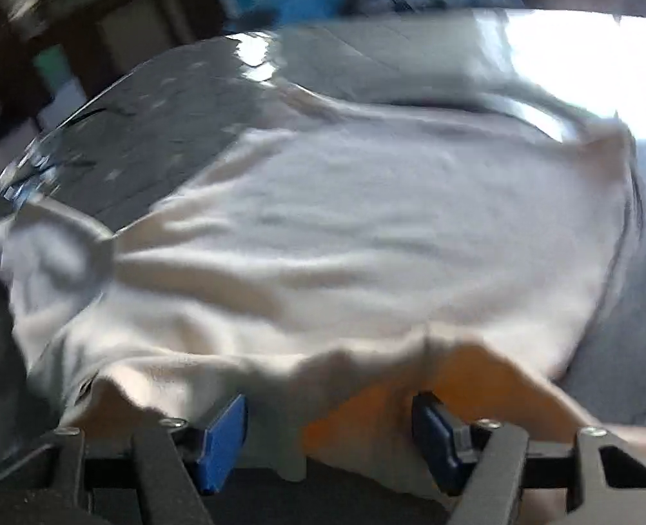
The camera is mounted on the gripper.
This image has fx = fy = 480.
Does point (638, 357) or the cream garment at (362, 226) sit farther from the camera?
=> cream garment at (362, 226)
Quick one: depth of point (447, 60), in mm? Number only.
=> 393
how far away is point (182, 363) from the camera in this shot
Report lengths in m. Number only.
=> 0.161
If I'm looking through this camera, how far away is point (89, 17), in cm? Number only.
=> 251.5
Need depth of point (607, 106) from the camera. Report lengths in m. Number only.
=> 0.282
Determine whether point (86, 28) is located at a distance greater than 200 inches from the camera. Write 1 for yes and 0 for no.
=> 0
